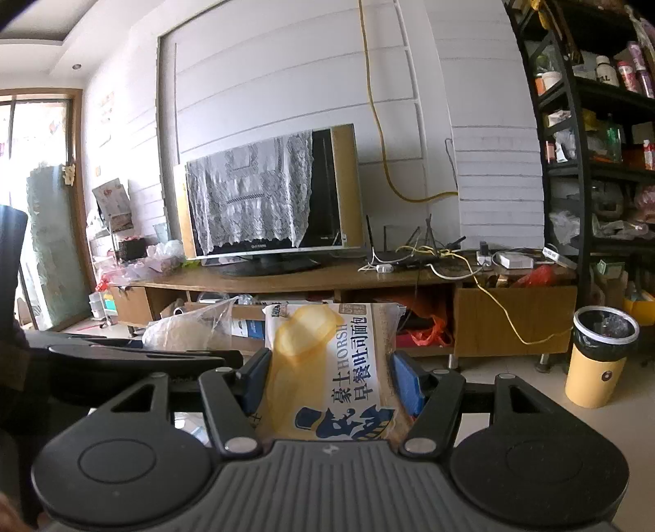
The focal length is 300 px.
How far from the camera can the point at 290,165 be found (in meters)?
1.149

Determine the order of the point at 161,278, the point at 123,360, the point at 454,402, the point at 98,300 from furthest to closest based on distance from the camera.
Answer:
the point at 98,300, the point at 161,278, the point at 123,360, the point at 454,402

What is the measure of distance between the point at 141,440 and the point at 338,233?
1.154 metres

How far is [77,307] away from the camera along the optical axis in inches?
82.50

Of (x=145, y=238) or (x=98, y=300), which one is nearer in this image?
(x=145, y=238)

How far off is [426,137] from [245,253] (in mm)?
944

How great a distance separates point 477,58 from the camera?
90.3 centimetres

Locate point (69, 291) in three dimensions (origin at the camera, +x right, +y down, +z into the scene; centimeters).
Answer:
(-239.8, 5.7, 204.4)

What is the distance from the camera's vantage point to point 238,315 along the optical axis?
1158 millimetres

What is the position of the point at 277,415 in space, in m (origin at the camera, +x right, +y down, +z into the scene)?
(-0.022, 0.053, 0.116)

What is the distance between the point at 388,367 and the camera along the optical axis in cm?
13.0

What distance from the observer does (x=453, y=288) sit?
38.45 inches

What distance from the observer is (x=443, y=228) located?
122.0 cm

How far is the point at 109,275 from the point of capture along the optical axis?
1605 mm

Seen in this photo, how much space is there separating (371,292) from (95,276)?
2127 mm

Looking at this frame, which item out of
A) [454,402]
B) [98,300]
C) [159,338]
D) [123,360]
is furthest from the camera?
[98,300]

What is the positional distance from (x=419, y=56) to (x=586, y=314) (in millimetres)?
1228

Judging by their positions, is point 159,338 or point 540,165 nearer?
point 159,338

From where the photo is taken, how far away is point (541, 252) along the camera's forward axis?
97.4cm

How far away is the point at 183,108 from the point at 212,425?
1.962 meters

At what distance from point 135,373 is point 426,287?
1055 millimetres

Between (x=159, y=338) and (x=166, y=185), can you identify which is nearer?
(x=159, y=338)

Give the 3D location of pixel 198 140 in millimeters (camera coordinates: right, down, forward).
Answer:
(-749, -821, 1475)
